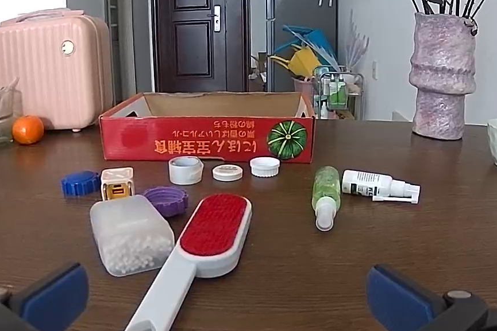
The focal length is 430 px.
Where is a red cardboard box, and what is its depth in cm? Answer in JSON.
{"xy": [226, 126], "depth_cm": 62.5}
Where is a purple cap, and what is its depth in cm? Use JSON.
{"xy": [171, 201], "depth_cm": 46.7}
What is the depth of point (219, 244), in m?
0.361
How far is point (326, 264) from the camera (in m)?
0.373
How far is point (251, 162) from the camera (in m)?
0.601
